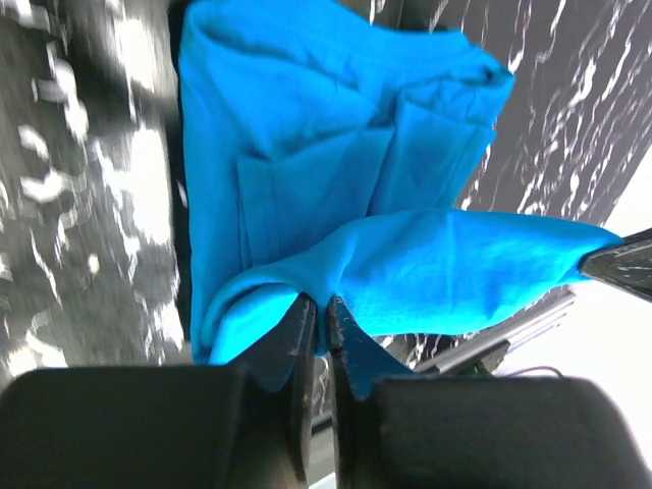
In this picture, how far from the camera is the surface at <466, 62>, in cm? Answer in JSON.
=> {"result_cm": 26.6}
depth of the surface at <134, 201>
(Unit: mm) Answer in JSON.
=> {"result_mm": 205}
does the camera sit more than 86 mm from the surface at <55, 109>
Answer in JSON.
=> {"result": true}
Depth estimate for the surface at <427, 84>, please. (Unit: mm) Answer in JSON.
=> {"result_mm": 258}
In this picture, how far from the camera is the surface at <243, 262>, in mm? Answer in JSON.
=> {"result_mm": 244}
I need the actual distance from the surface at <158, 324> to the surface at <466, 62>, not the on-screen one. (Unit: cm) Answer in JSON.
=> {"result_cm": 26.8}
